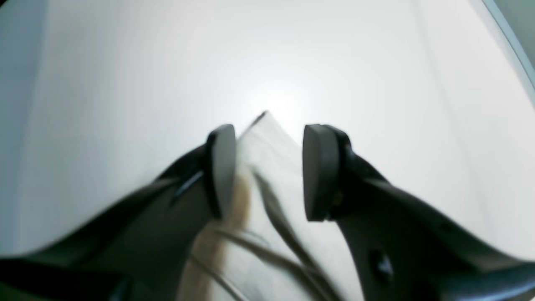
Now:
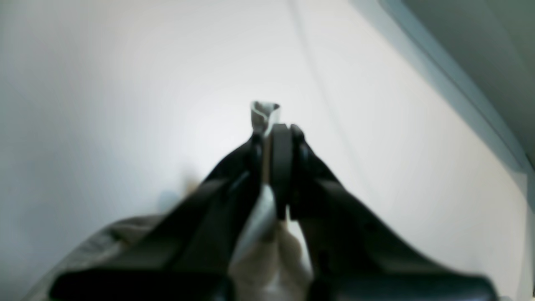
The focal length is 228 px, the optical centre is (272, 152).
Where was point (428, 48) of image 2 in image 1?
[514, 26]
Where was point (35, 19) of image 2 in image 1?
out of view
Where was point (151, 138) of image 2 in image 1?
[297, 50]
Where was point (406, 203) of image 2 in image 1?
[488, 158]
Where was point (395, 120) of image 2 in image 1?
[482, 84]
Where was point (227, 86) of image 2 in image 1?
[349, 23]
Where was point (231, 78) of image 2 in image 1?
[352, 17]
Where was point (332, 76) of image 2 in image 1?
[430, 33]
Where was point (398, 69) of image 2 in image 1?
[486, 40]
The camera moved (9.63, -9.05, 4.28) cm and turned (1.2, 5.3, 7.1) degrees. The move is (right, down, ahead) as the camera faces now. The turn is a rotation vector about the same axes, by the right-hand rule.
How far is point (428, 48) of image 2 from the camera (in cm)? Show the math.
In image 1: (514, 26)
Lens distortion: too large to triangulate
Estimated depth ≈ 43.8 cm
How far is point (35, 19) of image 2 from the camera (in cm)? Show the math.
In image 1: out of view, so can't triangulate
Estimated depth ≈ 18.6 cm
